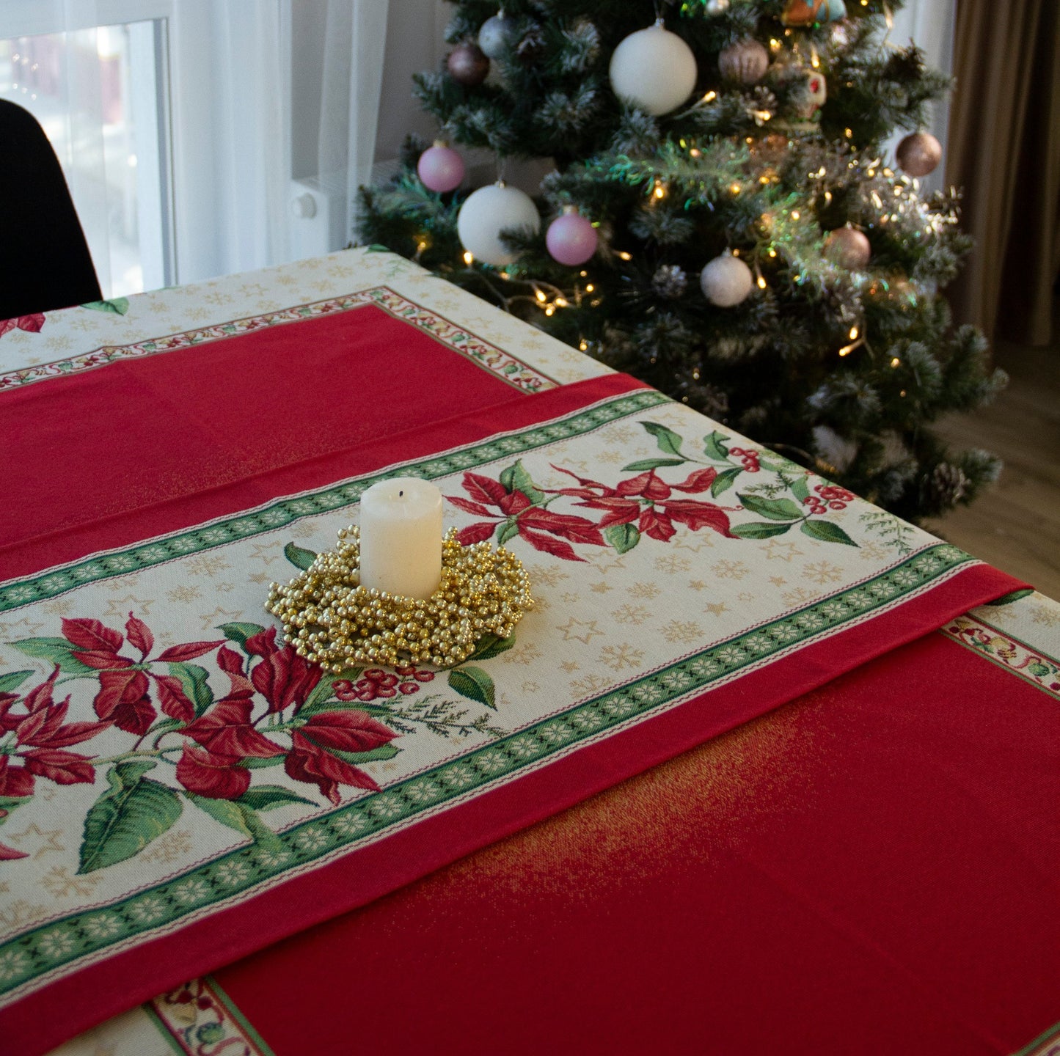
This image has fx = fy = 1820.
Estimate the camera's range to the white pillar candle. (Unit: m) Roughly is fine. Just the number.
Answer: 1.2
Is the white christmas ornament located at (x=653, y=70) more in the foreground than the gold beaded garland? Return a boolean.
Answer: False
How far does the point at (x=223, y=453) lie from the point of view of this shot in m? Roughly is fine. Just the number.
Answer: 1.5
